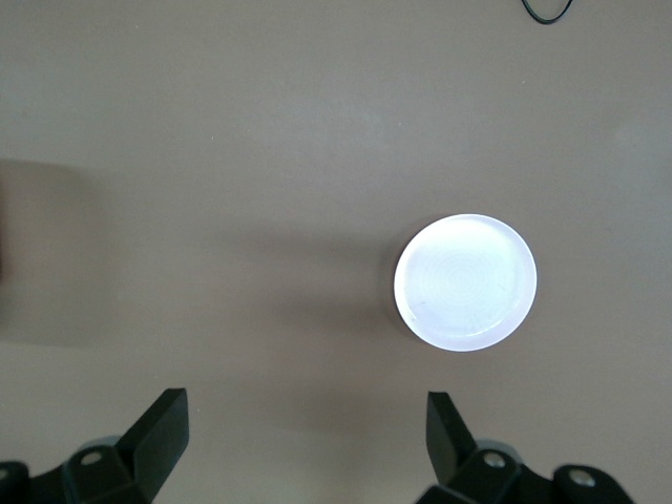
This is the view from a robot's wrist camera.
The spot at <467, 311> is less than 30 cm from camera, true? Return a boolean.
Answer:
false
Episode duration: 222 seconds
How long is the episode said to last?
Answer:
222 seconds
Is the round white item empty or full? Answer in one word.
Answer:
Empty
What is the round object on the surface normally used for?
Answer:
It is normally used for holding or serving food.
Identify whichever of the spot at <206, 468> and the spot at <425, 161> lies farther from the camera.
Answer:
spot at <206, 468>
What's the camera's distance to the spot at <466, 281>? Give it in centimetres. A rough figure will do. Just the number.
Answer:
54
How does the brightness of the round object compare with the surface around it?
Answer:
It is much brighter
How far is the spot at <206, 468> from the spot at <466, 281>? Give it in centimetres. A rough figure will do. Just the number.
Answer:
48
